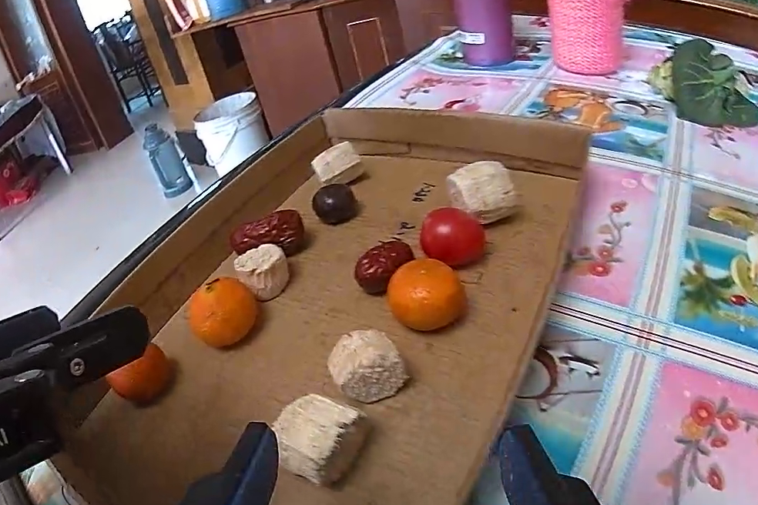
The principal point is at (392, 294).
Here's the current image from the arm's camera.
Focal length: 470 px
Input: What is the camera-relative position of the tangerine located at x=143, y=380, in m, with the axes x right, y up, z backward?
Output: (-0.118, -0.035, -0.206)
